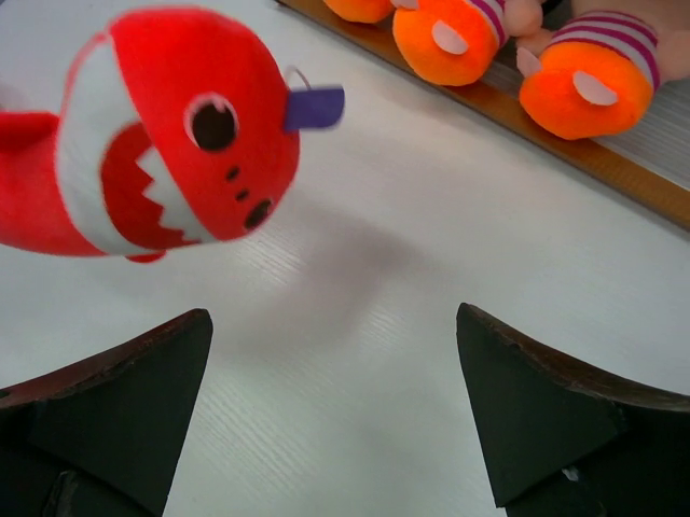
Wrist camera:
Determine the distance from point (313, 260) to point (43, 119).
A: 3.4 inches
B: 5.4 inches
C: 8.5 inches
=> C
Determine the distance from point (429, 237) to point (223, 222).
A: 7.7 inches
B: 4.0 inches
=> A
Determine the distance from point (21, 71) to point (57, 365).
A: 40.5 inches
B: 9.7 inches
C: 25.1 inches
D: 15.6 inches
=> D
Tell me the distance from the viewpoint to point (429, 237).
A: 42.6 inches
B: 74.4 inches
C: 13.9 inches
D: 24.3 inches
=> C
